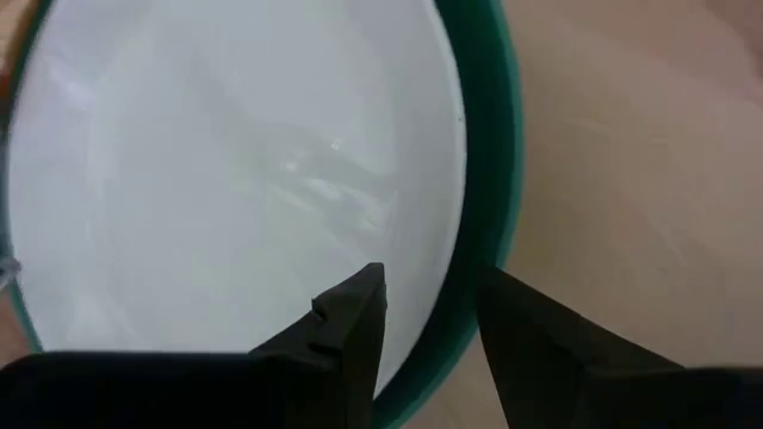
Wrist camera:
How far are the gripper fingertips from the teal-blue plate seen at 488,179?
4.2 centimeters.

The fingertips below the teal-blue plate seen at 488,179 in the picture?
Yes.

